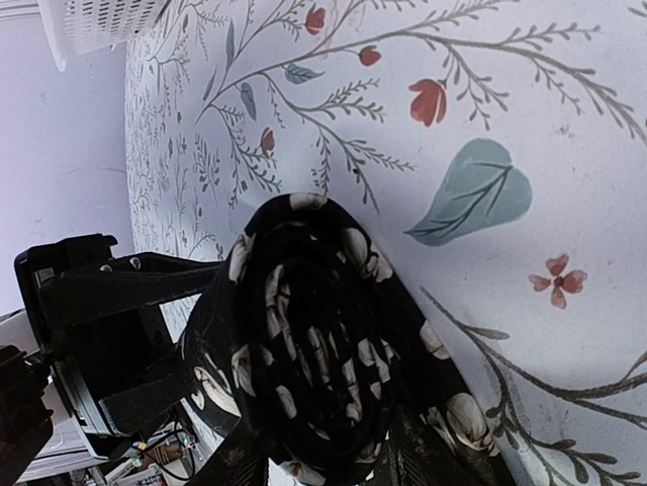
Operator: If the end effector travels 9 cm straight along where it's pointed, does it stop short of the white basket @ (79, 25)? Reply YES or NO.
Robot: YES
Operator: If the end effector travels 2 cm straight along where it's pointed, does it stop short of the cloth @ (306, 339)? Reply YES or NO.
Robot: NO
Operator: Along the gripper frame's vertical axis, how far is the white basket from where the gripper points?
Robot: up: 16.3 cm
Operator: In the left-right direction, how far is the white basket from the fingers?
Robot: left: 20.1 cm
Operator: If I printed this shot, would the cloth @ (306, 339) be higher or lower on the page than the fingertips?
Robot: higher
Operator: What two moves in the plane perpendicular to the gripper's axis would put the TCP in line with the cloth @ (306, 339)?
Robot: left: 0.6 cm, then up: 2.5 cm
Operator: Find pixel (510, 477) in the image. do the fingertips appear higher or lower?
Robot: higher
